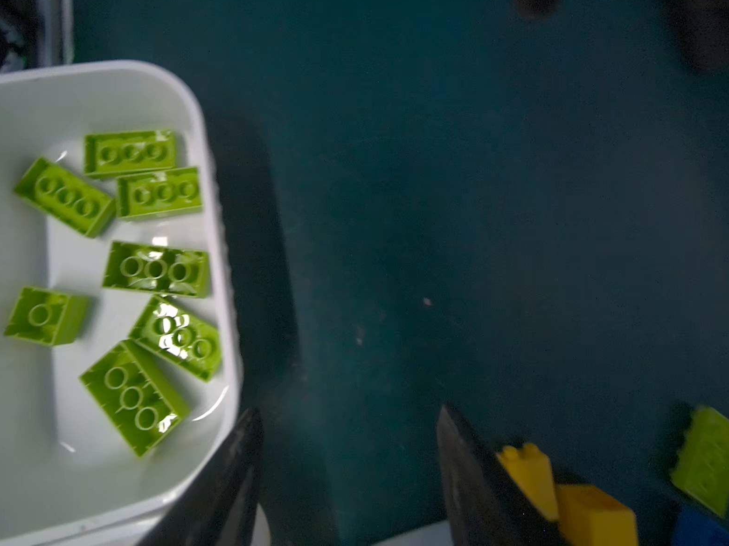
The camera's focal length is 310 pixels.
<question>If the yellow lego at 598,521 were pushed directly away from the lime-green lego at 141,403, would it move to the left or right in the image?
(A) left (B) right</question>
<answer>(B)</answer>
<question>If only the right half of the picture were kept, would the lime-green lego at 141,403 be cropped out?
(A) yes (B) no</question>
<answer>(A)</answer>
<question>Would turning the camera right reduce the error in centring the yellow lego at 598,521?
(A) yes (B) no</question>
<answer>(A)</answer>
